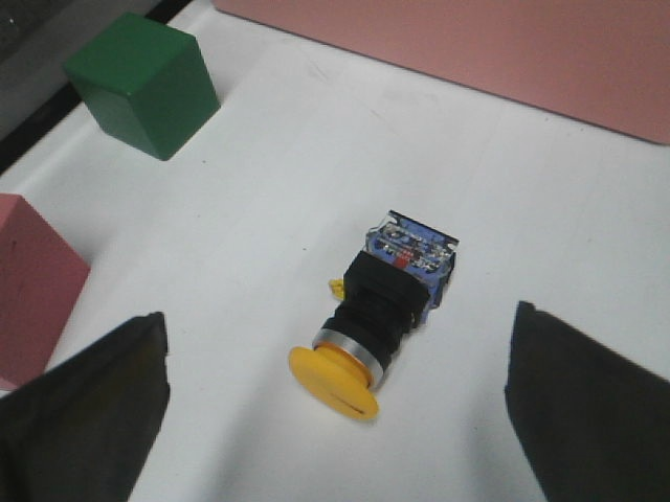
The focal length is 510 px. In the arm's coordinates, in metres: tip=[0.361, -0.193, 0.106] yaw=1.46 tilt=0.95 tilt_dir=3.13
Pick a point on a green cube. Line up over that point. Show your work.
Green cube: at (140, 77)
Spot straight below the gripper: (358, 454)
Error right in the image ≈ -0.094 m
Error up in the image ≈ 0.151 m
Image right, in the arm's axes = (cos(yaw), sin(yaw)) = (cos(1.46), sin(1.46)) = (0.111, 0.994)
Image up, in the arm's axes = (-sin(yaw), cos(yaw)) = (-0.994, 0.111)
Move = error right * image right + error up * image up = -0.094 * (0.111, 0.994) + 0.151 * (-0.994, 0.111) = (-0.161, -0.077) m
Goal = tip + move = (0.361, -0.193) + (-0.161, -0.077) = (0.200, -0.270) m
Distance to move = sqrt((-0.161)^2 + (-0.077)^2) = 0.178 m
Lined up before moving (within 0.02 m)? 0.178 >= 0.02, so no
